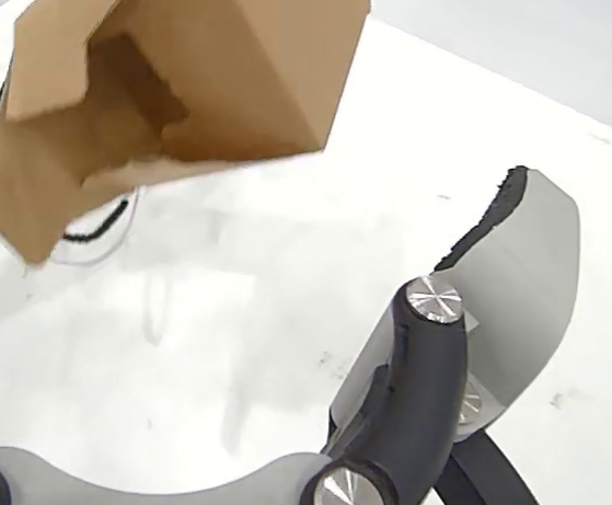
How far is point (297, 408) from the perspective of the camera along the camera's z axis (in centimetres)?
38.7

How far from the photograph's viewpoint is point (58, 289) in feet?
1.355

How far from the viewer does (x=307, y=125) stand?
0.160m

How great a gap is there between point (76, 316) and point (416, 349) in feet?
1.248

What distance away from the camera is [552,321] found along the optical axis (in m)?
0.094

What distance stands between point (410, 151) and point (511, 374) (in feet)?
1.338

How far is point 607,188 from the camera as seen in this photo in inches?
18.65

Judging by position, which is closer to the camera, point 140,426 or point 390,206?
point 140,426

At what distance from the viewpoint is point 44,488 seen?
0.201 ft

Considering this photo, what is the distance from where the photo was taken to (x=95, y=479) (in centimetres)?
35.8

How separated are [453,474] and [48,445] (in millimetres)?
350

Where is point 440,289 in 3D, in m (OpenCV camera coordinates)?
(0.020, 0.006, 0.093)

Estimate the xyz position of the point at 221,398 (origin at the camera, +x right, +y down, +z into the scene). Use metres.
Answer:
(-0.066, 0.104, 0.386)

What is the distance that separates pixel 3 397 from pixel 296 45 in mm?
359

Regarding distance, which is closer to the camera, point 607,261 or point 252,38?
point 252,38

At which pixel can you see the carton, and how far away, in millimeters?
(228, 18), 136 millimeters

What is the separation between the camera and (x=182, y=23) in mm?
137

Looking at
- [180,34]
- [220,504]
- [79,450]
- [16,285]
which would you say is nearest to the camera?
[220,504]
